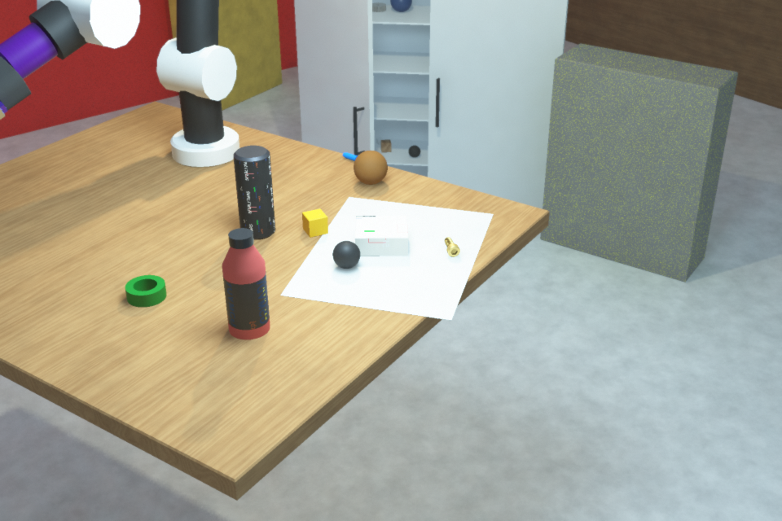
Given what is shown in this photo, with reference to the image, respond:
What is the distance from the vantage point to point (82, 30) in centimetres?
126.5

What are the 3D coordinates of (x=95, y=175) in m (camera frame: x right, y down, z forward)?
(-0.504, -0.145, 1.646)

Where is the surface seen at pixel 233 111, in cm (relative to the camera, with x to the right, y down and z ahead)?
(-64.2, -60.8, 392.4)

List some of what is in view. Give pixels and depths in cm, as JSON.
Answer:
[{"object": "bolt", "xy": [451, 247], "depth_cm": 138.7}, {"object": "cube", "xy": [315, 223], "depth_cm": 144.1}]

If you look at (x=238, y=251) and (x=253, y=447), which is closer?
(x=253, y=447)

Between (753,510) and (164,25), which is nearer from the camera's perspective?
(753,510)

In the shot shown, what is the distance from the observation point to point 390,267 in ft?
4.503

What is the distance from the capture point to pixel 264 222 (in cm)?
143.1

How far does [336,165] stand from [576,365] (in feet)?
3.339

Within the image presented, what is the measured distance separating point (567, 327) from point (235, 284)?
5.032 ft

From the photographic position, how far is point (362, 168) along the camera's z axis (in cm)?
157.6

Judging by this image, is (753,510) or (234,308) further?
(753,510)

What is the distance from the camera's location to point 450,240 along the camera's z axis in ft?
4.621

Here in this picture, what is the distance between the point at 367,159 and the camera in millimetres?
1575

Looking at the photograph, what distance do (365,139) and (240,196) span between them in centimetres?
137.3

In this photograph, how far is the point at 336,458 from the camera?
2.119m

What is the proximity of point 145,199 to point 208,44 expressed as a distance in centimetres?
27.9

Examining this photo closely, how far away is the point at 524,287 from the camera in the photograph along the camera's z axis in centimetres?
273.1
